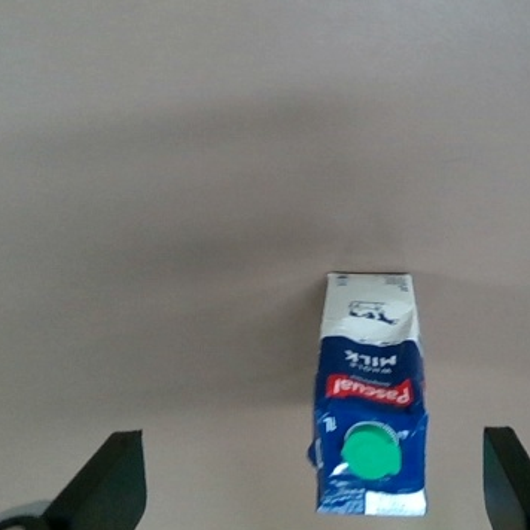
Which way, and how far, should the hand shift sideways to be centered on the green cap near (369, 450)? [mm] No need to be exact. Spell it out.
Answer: right twenty-three millimetres
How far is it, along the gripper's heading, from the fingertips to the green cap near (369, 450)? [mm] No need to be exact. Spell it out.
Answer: one hundred seventy millimetres
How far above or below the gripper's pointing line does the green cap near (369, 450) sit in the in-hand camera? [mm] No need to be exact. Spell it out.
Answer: down ninety-three millimetres
